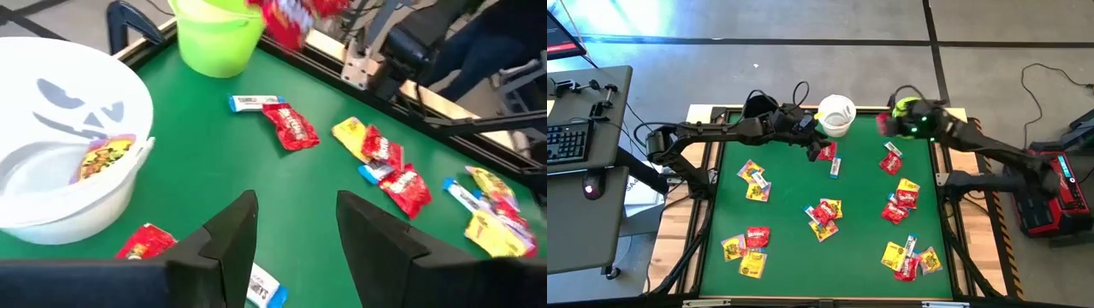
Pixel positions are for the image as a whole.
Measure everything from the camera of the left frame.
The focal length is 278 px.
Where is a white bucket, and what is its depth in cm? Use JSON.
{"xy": [59, 138], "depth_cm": 28.2}
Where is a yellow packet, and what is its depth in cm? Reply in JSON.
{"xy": [104, 159], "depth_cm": 26.1}
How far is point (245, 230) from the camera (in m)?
0.080
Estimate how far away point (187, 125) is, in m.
0.365
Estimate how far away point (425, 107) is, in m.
0.560
